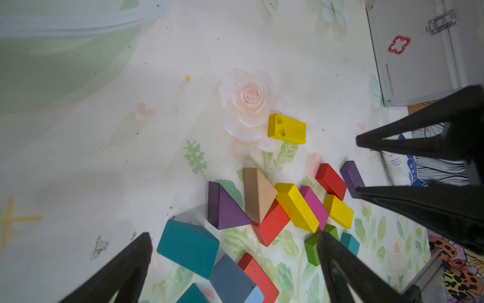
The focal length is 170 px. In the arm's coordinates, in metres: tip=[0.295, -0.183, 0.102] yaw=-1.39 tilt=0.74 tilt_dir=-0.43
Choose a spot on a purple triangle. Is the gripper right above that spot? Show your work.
Purple triangle: at (227, 216)
Where the gripper would land: (194, 206)
Offset right in the picture ≈ 0.026 m
Offset up in the picture ≈ -0.006 m
Picture right, in the arm's axes = (cos(yaw), sin(yaw)) = (cos(-1.39), sin(-1.39)) = (0.180, -0.984)
Picture up, in the arm's axes = (-sin(yaw), cos(yaw)) = (0.984, 0.180)
Move = offset right × picture right + offset up × picture up = 0.026 × (0.180, -0.984) + (-0.006) × (0.984, 0.180) = (-0.001, -0.027) m
Goal = tip + move = (0.295, -0.183) + (-0.001, -0.027) = (0.294, -0.210) m
Length of the move = √((-0.001)² + (-0.027)²) = 0.027 m
Lined up (within 0.02 m)? 0.027 ≥ 0.02, so no
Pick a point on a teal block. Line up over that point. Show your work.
Teal block: at (189, 245)
Where the gripper would land: (194, 206)
Offset right in the picture ≈ -0.010 m
Offset up in the picture ≈ -0.027 m
Picture right, in the arm's axes = (cos(yaw), sin(yaw)) = (cos(-1.39), sin(-1.39)) = (0.180, -0.984)
Picture up, in the arm's axes = (-sin(yaw), cos(yaw)) = (0.984, 0.180)
Move = offset right × picture right + offset up × picture up = -0.010 × (0.180, -0.984) + (-0.027) × (0.984, 0.180) = (-0.028, 0.005) m
Goal = tip + move = (0.295, -0.183) + (-0.028, 0.005) = (0.267, -0.178) m
Length of the move = √((-0.028)² + 0.005²) = 0.028 m
Lined up to begin with (within 0.02 m)? 0.028 ≥ 0.02, so no
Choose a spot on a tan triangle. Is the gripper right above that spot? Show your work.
Tan triangle: at (261, 193)
Where the gripper would land: (194, 206)
Offset right in the picture ≈ 0.068 m
Offset up in the picture ≈ 0.012 m
Picture right, in the arm's axes = (cos(yaw), sin(yaw)) = (cos(-1.39), sin(-1.39)) = (0.180, -0.984)
Picture up, in the arm's axes = (-sin(yaw), cos(yaw)) = (0.984, 0.180)
Move = offset right × picture right + offset up × picture up = 0.068 × (0.180, -0.984) + 0.012 × (0.984, 0.180) = (0.024, -0.065) m
Goal = tip + move = (0.295, -0.183) + (0.024, -0.065) = (0.319, -0.248) m
Length of the move = √(0.024² + (-0.065)²) = 0.069 m
Lined up (within 0.02 m)? 0.069 ≥ 0.02, so no
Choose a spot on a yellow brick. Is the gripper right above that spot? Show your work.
Yellow brick: at (286, 128)
Where the gripper would land: (194, 206)
Offset right in the picture ≈ 0.124 m
Offset up in the picture ≈ 0.089 m
Picture right, in the arm's axes = (cos(yaw), sin(yaw)) = (cos(-1.39), sin(-1.39)) = (0.180, -0.984)
Picture up, in the arm's axes = (-sin(yaw), cos(yaw)) = (0.984, 0.180)
Move = offset right × picture right + offset up × picture up = 0.124 × (0.180, -0.984) + 0.089 × (0.984, 0.180) = (0.110, -0.106) m
Goal = tip + move = (0.295, -0.183) + (0.110, -0.106) = (0.405, -0.289) m
Length of the move = √(0.110² + (-0.106)²) = 0.153 m
Lined up (within 0.02 m)? 0.153 ≥ 0.02, so no
